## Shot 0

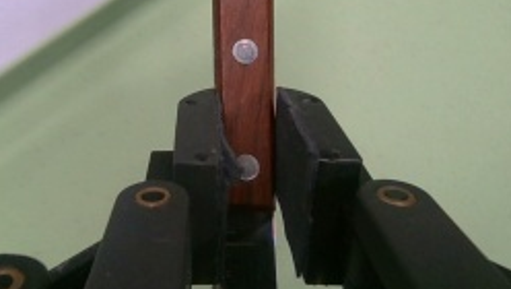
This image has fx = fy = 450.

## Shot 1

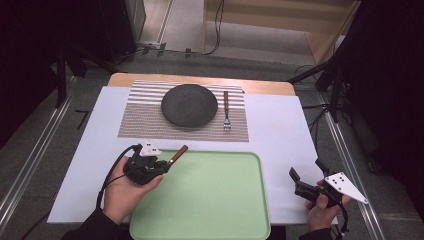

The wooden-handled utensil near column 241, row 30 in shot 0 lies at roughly 3.7 inches from the camera.
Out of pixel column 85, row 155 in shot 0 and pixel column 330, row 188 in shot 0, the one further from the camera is pixel column 85, row 155 in shot 0.
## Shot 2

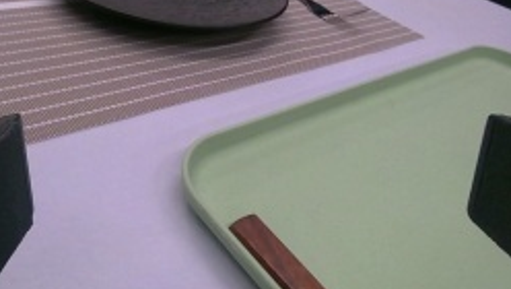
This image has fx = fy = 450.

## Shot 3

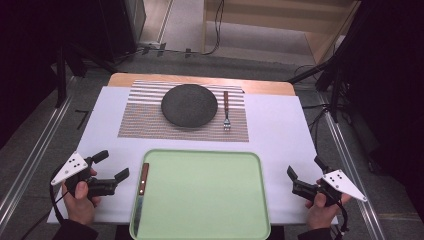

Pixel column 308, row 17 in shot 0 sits 7.5 inches from the camera.
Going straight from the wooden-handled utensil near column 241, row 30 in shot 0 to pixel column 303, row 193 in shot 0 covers 1.4 inches.
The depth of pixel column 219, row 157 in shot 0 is 3.0 inches.
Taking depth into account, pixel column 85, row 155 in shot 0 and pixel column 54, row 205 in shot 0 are 0.8 inches apart.
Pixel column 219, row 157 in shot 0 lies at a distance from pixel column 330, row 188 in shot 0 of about 0.8 inches.
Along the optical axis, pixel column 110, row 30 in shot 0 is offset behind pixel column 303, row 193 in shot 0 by 3.5 inches.
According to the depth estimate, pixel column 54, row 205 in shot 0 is 5.8 inches from the camera.
